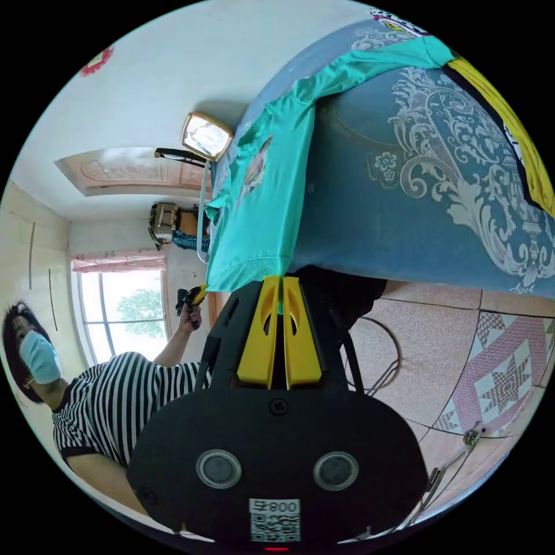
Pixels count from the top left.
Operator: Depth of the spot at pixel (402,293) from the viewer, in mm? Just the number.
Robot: 655
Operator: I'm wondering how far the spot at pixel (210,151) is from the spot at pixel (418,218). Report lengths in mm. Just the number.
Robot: 1554
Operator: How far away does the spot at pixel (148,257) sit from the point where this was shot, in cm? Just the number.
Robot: 268.9
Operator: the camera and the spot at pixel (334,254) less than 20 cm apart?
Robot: no
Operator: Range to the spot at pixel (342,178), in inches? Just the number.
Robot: 11.2
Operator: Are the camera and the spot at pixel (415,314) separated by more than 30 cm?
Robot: yes
